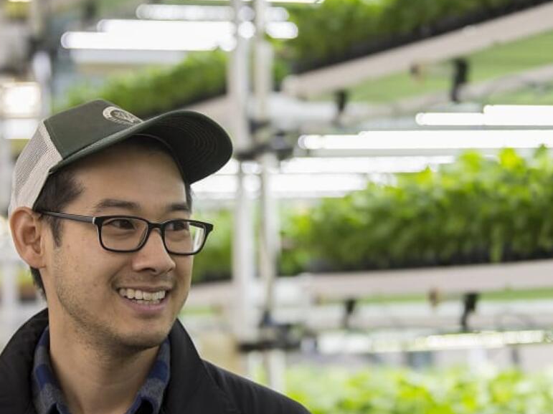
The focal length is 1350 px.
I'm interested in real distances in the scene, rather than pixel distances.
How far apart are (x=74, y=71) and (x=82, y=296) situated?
716cm

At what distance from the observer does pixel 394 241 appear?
4.56m

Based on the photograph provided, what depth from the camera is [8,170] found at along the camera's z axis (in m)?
8.23

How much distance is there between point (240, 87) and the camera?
564 centimetres

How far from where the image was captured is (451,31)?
4.36m

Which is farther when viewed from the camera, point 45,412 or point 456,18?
point 456,18

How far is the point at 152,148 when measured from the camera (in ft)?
6.73

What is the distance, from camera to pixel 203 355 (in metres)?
5.54

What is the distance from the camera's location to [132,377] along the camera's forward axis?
2062 millimetres

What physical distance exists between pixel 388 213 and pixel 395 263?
0.57ft

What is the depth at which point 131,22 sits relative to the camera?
24.7ft

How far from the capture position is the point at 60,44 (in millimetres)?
7736

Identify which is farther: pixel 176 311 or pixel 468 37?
pixel 468 37

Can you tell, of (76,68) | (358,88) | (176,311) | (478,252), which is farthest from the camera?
(76,68)

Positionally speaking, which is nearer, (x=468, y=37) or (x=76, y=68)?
(x=468, y=37)

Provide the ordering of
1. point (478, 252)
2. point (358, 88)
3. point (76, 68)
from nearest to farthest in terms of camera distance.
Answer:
point (478, 252) → point (358, 88) → point (76, 68)

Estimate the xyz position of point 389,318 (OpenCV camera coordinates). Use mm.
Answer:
(398, 391, 4738)

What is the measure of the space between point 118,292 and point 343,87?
3.20 m

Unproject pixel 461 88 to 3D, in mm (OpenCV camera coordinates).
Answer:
(605, -388, 4435)

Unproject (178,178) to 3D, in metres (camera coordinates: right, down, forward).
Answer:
(-0.15, -0.04, 2.06)

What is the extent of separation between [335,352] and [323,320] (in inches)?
8.3

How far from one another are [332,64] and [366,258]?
0.82 meters

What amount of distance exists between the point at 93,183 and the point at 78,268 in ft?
0.42
